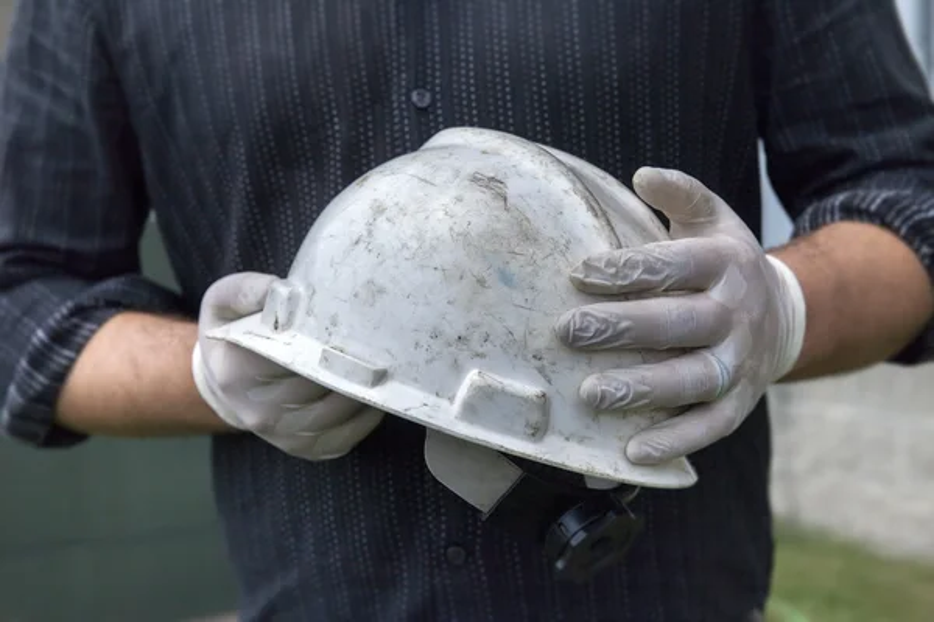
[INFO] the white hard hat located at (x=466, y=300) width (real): 242 mm.
